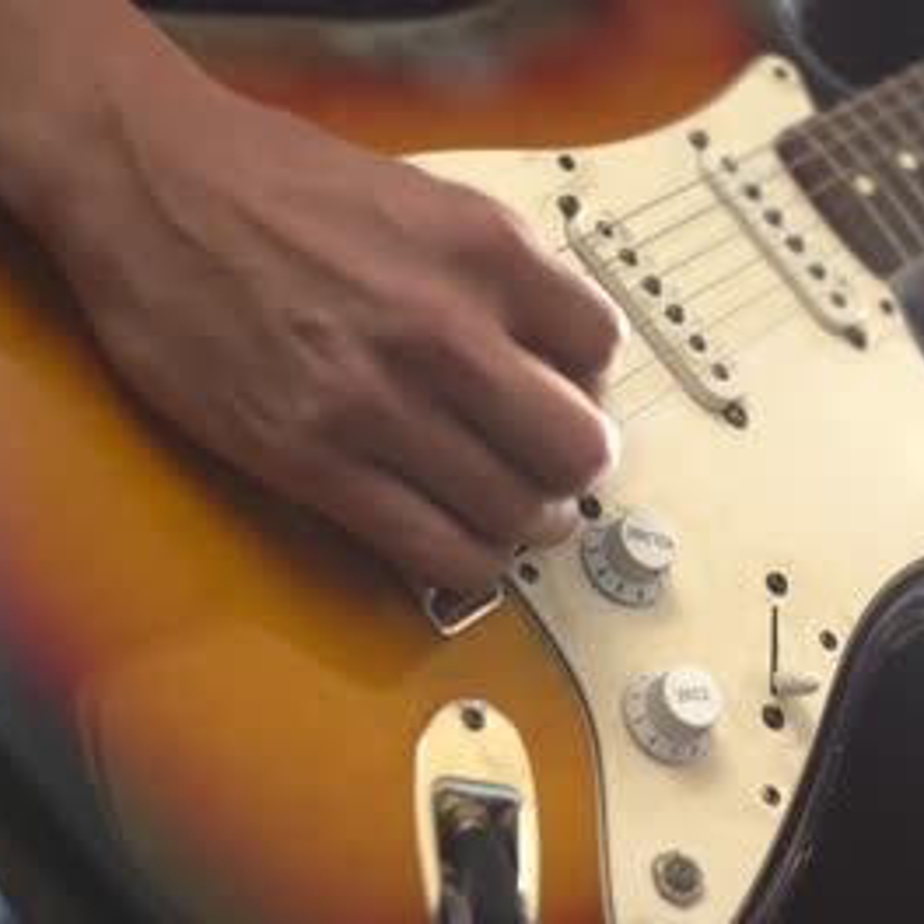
The white knob cap near [673, 712] is roughly 2.5 cm across.
The white knob cap near [673, 712] is at a depth of 74.5 cm.
